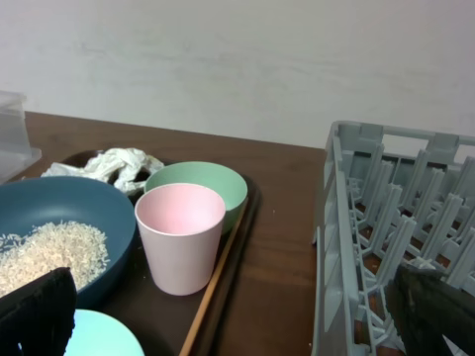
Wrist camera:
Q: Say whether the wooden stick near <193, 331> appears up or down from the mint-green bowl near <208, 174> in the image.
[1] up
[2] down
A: 2
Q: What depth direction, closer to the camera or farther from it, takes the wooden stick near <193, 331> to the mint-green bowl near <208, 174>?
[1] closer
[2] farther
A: 2
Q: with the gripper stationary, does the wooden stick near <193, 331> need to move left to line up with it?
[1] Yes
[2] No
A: 2
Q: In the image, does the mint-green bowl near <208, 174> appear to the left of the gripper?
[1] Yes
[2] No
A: 1
